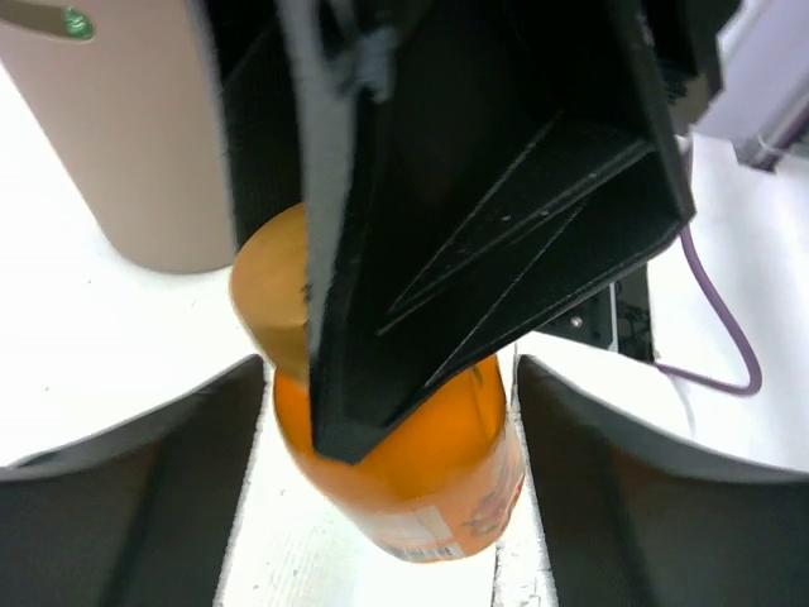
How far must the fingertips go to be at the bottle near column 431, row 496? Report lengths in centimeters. Around 4.1 centimetres to the bottle near column 431, row 496.
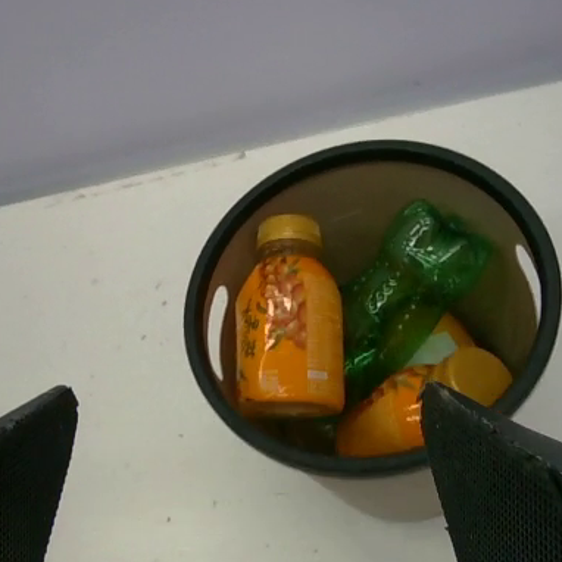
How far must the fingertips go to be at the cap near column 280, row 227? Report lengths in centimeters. Around 21.2 centimetres to the cap near column 280, row 227.
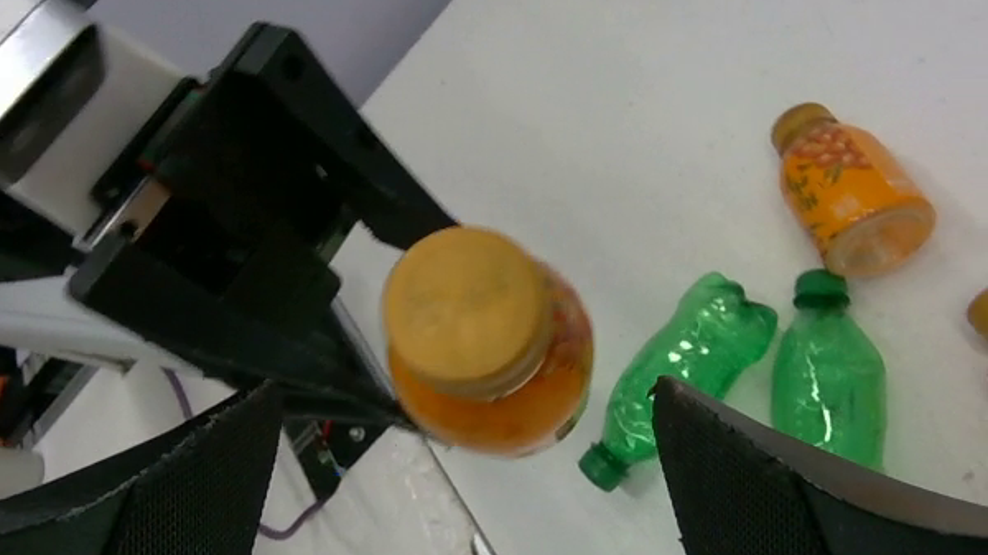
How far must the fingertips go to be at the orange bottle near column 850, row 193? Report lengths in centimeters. Around 31.3 centimetres to the orange bottle near column 850, row 193.
